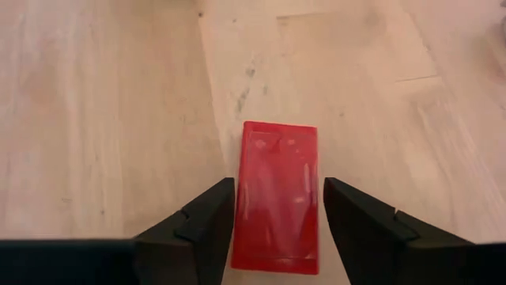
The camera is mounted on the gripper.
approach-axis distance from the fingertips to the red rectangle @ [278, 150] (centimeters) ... 0.9
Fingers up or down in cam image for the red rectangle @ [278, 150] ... up
